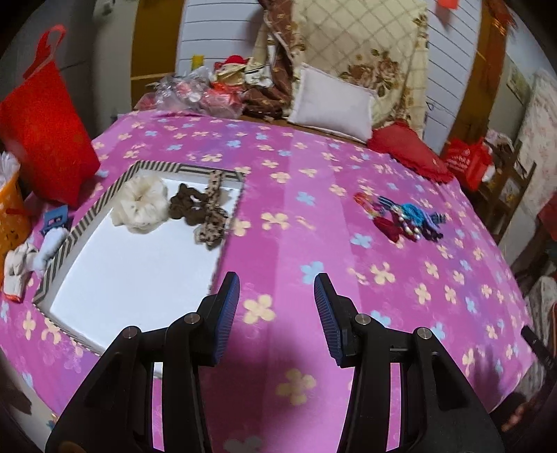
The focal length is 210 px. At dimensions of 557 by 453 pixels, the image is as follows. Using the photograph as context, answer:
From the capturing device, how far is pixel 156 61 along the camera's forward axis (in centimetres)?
82.1

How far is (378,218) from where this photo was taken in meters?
0.39

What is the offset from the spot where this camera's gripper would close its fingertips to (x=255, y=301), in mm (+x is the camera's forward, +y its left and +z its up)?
(108, 23, -51)

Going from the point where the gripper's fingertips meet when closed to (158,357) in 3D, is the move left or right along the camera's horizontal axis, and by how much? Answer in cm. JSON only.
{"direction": "left", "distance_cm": 4.4}

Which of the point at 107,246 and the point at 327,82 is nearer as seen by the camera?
the point at 107,246

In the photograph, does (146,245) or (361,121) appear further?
(361,121)

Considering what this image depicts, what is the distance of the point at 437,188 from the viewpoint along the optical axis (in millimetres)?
617

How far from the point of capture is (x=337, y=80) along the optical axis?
876mm

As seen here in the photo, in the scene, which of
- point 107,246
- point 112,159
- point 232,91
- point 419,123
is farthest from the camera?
point 419,123

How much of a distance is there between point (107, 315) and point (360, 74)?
4.256 ft

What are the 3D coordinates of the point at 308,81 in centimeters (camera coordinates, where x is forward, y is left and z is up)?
(87.0, -16.2, 71.8)

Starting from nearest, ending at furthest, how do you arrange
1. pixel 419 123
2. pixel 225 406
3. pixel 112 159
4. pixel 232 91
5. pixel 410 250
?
pixel 225 406 → pixel 410 250 → pixel 112 159 → pixel 232 91 → pixel 419 123

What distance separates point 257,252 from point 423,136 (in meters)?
1.40

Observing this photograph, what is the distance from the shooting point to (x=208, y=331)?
71mm

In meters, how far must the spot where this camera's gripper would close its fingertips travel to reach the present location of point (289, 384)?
0.13

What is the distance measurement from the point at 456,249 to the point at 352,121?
0.73 m

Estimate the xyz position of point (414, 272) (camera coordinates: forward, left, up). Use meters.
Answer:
(0.313, -0.243, -0.078)

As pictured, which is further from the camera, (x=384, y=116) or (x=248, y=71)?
(x=384, y=116)

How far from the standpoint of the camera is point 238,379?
17.0 centimetres

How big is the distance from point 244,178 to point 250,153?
17.7cm

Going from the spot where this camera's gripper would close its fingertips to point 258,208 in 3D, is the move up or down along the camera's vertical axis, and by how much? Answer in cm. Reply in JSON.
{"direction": "up", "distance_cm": 6.8}

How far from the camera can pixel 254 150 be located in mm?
524

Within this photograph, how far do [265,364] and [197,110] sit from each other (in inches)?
35.14

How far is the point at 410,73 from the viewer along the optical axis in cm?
71.2

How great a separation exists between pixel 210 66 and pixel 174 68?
0.22 metres

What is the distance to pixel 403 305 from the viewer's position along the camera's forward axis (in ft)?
0.86

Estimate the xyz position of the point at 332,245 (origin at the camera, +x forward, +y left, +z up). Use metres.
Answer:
(0.326, -0.090, -0.028)
